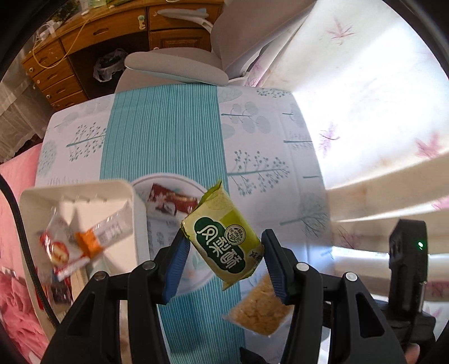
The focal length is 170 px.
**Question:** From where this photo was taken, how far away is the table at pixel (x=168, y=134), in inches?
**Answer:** It's 11.7 inches away.

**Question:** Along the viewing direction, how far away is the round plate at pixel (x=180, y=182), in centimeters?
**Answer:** 28.4 centimeters, roughly.

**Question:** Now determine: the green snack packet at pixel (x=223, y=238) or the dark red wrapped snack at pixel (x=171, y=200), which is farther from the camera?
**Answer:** Looks like the dark red wrapped snack.

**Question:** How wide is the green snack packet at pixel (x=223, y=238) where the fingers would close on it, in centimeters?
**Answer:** 3.6 centimeters or so.

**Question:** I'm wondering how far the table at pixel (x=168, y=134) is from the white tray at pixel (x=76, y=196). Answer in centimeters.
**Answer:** About 20.3 centimeters.

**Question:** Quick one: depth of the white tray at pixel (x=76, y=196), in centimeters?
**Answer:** Estimated at 20.9 centimeters.

